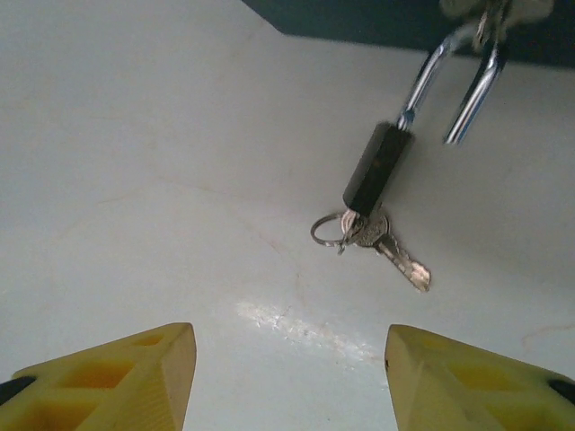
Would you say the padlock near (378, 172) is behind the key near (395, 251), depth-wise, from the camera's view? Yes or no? No
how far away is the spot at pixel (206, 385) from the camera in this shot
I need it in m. About 0.183 m from the camera.
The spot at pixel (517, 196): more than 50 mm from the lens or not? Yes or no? Yes
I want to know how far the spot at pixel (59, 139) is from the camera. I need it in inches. 8.5 in, roughly.
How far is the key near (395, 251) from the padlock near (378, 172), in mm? Around 39 mm.
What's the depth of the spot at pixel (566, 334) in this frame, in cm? Somewhere near 11.6 cm.
